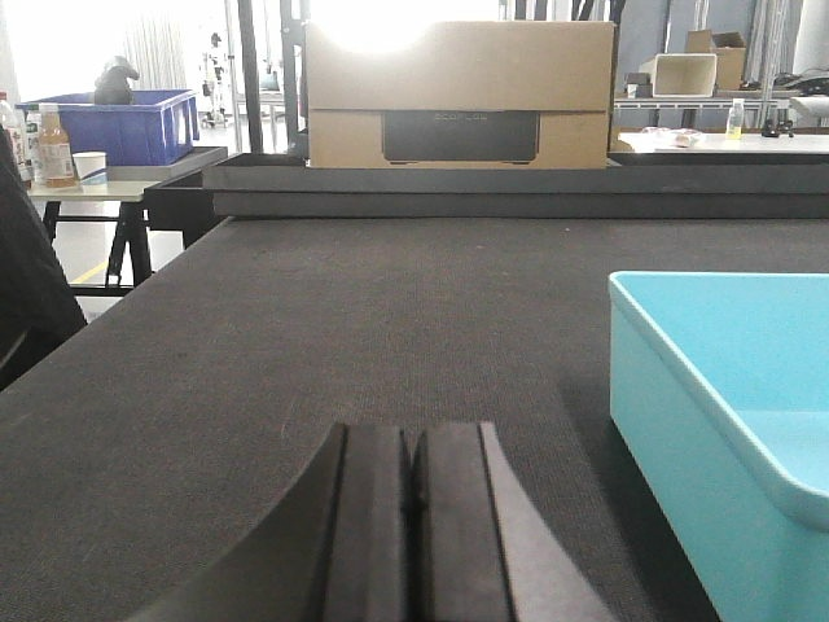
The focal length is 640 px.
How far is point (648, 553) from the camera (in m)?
0.33
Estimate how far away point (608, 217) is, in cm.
99.6
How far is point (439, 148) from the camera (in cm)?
100.1
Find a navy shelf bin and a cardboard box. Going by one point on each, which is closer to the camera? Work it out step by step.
Navy shelf bin: at (109, 130), depth ≈ 154.7 cm
Cardboard box: at (461, 97), depth ≈ 97.5 cm
Comparison: 97.5 < 154.7
Closer to the camera: cardboard box
